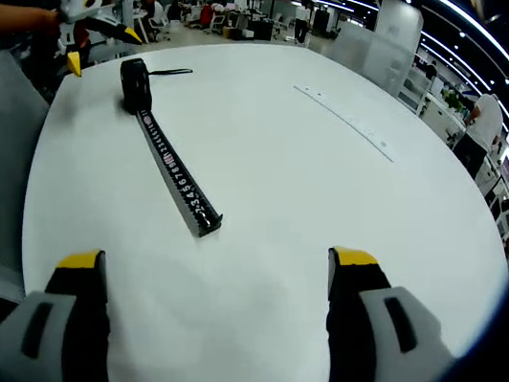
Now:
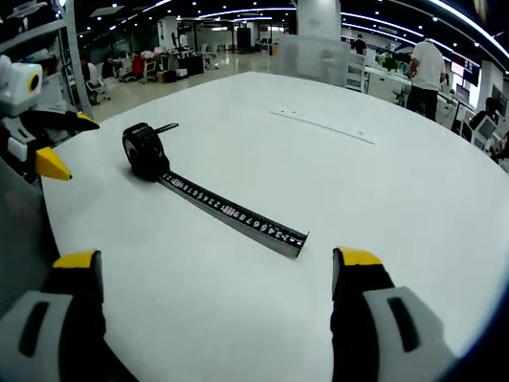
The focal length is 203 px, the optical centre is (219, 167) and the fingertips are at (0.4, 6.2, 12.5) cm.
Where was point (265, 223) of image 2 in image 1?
[190, 185]
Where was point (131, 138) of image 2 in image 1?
[126, 69]
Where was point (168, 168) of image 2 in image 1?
[150, 106]
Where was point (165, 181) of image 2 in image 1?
[139, 116]
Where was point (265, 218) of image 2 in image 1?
[193, 180]
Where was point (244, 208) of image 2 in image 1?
[181, 162]
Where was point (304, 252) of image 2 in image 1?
[212, 238]
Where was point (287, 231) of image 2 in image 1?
[205, 203]
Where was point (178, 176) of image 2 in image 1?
[151, 115]
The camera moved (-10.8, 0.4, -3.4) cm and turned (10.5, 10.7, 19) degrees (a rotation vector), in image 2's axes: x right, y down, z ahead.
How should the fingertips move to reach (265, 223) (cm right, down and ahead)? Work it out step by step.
Same point in image 1: (190, 185)
Lens distortion: small
Corrected for the turn = (190, 185) rotated by (-10.5, -10.7, -19) degrees = (163, 241)
Parallax in x = 163 − 265 = -102 px
Pixels from centre = 163 − 219 = -56 px
Depth = (focal length × move right − pixels from centre × move ahead) / parallax = (203 × (-10.8) − (-56) × (-3.4)) / (-102) = (-2192.4 − 190.4) / (-102) = -2382.8 / (-102) = 23.4 cm
Right of the camera ≈ 5.5 cm
Down from the camera ≈ 6.7 cm
From the fingertips = (right, down, depth) − fingertips = (5.5, 6.7, 23.4) − (0.4, 6.2, 12.5) = (5.1, 0.5, 10.9) cm
Between the fingers? no
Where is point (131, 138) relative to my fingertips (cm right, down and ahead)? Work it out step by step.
Same point in image 1: (126, 69)
Lens distortion: too large to triangulate
Depth ≈ 29.8 cm
Right of the camera ≈ -14.0 cm
Down from the camera ≈ -4.7 cm
From the fingertips = (right, down, depth) − fingertips = (-14.0, -4.7, 29.8) − (0.4, 6.2, 12.5) = (-14.4, -10.9, 17.3) cm
Between the fingers? no
